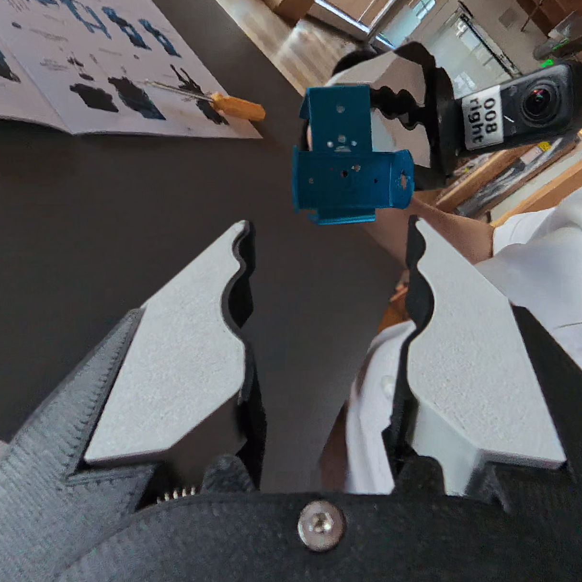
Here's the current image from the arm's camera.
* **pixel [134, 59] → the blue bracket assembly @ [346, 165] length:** 30cm.
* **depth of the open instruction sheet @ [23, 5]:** 29cm.
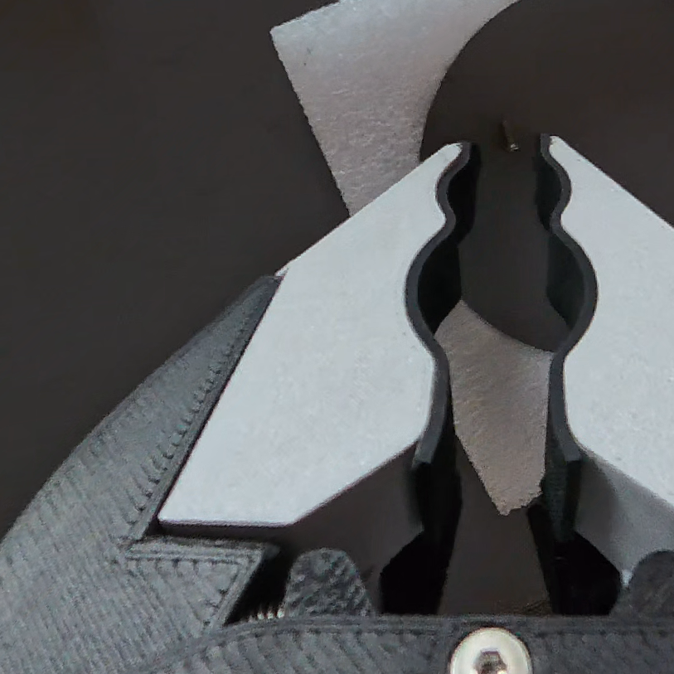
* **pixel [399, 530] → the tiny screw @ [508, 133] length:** 10cm.
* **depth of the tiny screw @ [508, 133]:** 15cm.
